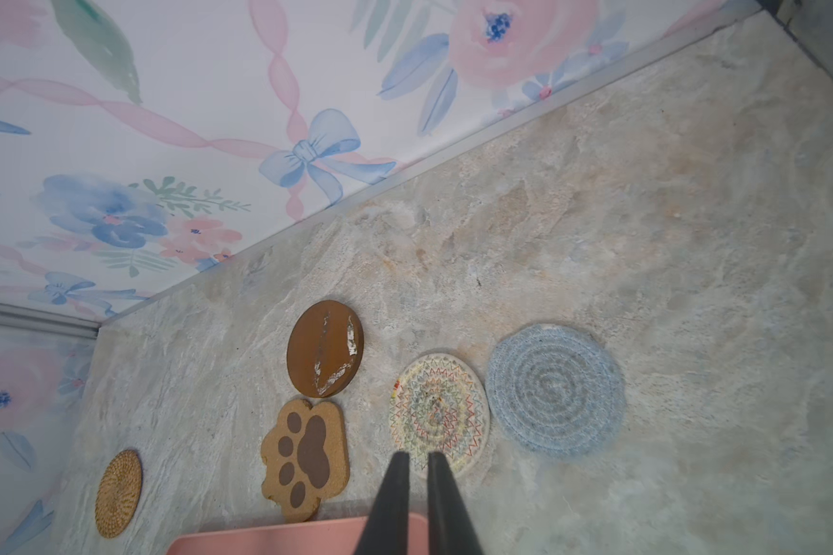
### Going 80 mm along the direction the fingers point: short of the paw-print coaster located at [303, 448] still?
Yes.

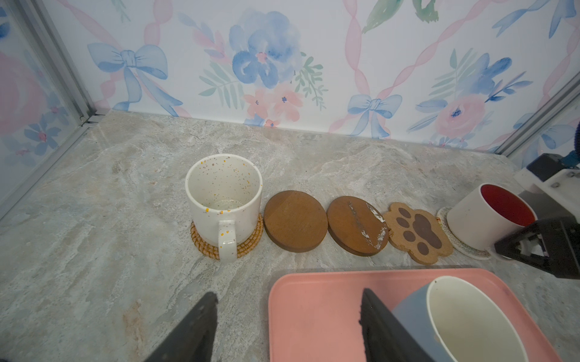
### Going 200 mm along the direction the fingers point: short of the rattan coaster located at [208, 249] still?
No.

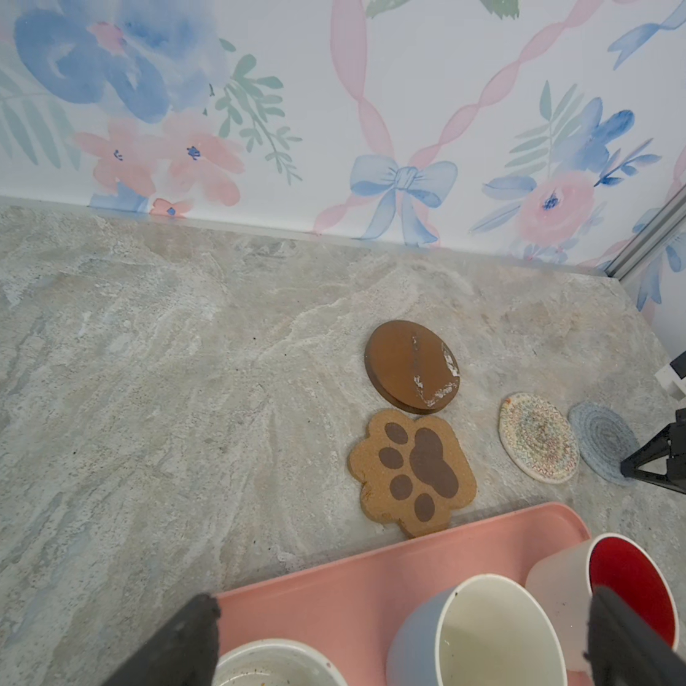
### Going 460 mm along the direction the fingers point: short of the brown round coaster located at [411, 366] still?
No.

